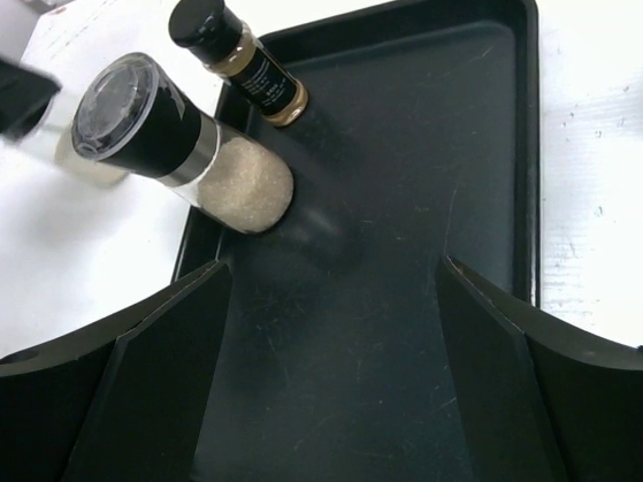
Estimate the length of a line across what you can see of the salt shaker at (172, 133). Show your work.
Physical size ~ 13.7 cm
Endpoints: (86, 93), (293, 191)
Size in pixels = sqrt((293 - 86)**2 + (191 - 93)**2) = 229 px
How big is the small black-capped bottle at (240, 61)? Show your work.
Physical size ~ 11.0 cm
Endpoints: (180, 1), (296, 117)
Size in pixels = sqrt((296 - 180)**2 + (117 - 1)**2) = 164 px
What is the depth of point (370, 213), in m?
0.293
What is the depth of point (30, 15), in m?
0.732
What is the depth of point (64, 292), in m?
0.410
